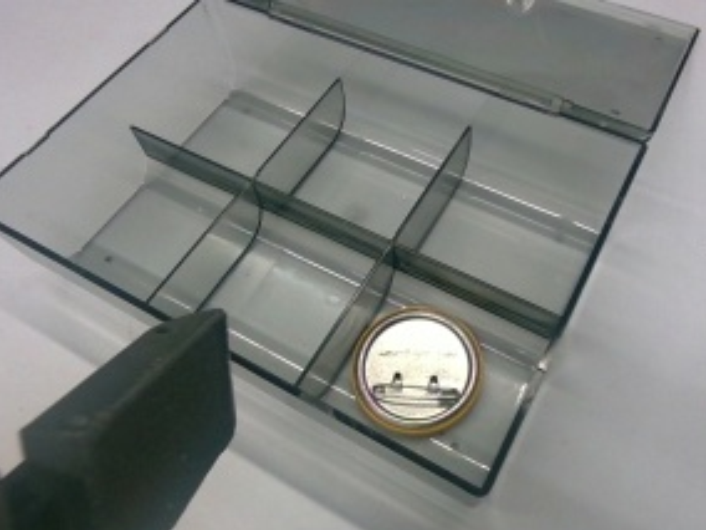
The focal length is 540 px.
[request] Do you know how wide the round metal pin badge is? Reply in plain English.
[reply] Probably around 4.2 centimetres.
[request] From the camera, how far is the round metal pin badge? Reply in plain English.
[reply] That's 18.5 centimetres.
